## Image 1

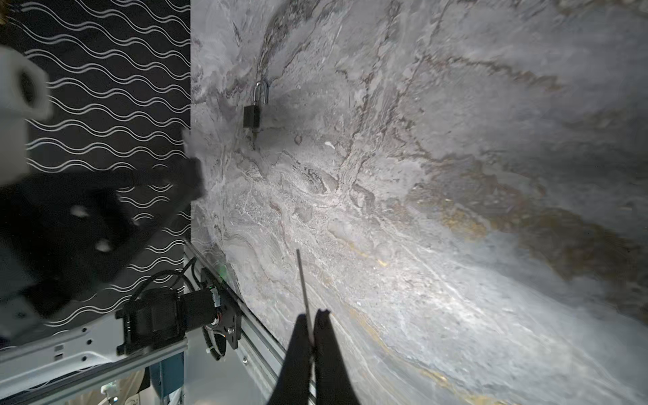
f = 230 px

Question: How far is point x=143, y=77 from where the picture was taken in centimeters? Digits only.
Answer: 57.2

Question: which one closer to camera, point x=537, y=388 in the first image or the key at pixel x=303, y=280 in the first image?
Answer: point x=537, y=388 in the first image

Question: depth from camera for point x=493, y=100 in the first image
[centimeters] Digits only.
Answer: 12.5

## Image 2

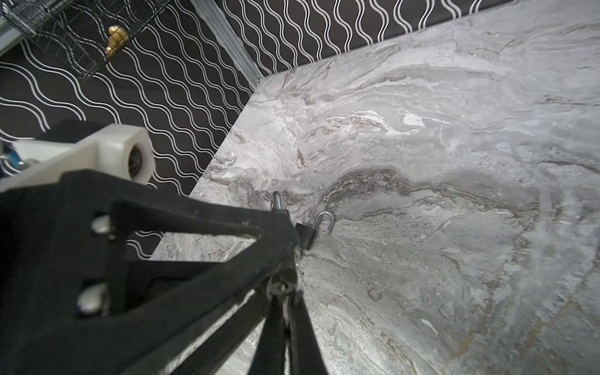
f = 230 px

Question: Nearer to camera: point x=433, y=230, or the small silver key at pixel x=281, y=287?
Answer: small silver key at pixel x=281, y=287

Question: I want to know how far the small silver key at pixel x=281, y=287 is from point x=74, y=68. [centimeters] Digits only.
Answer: 58.4

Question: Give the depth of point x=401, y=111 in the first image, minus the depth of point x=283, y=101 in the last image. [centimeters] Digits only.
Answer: -39.3

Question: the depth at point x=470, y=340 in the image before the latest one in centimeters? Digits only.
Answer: 13.6

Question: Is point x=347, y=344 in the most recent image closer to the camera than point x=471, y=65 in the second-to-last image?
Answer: nope

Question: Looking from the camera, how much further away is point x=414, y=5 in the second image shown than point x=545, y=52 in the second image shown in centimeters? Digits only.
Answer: 14.8

